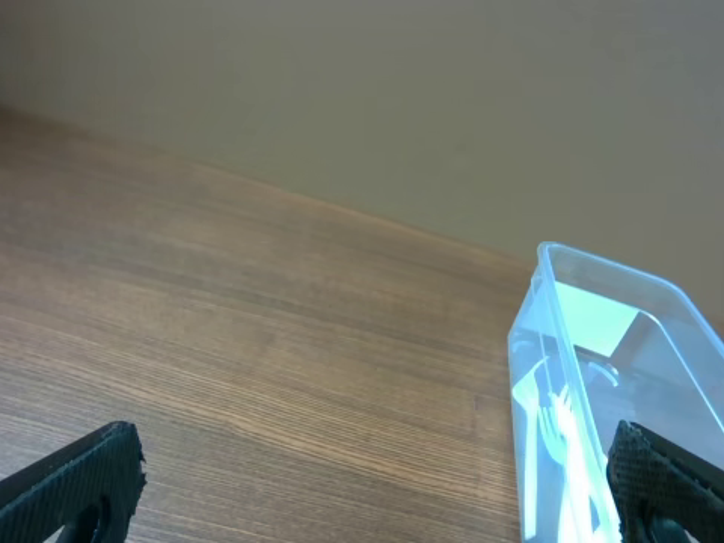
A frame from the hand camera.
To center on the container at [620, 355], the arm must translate right.
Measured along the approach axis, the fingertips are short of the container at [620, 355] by 31.4 centimeters.
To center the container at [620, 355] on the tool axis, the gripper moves 23.2 centimeters to the right and 20.3 centimeters down.
